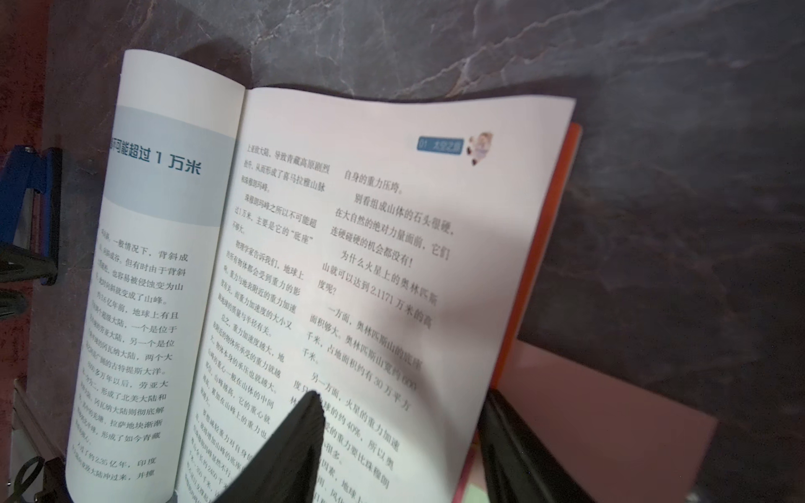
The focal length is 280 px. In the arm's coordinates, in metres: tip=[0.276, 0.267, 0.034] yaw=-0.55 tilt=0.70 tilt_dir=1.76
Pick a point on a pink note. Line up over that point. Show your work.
Pink note: pixel (601, 418)
Going straight down, the gripper lands at: (423, 385)
Error right in the picture ≈ 0.058 m
Error up in the picture ≈ 0.001 m
Picture right, in the arm's axes = (cos(yaw), sin(yaw)) = (cos(-0.55), sin(-0.55)) = (0.853, -0.523)
Picture up, in the arm's axes = (-sin(yaw), cos(yaw)) = (0.523, 0.853)
Move = error right · picture right + error up · picture up = 0.058 · (0.853, -0.523) + 0.001 · (0.523, 0.853) = (0.050, -0.029) m
Target = tip + move = (0.276, 0.267) + (0.050, -0.029) = (0.326, 0.238) m
Distance to move = √(0.050² + (-0.029)²) = 0.058 m
Lined up before the move (within 0.02 m)? 0.058 ≥ 0.02, so no
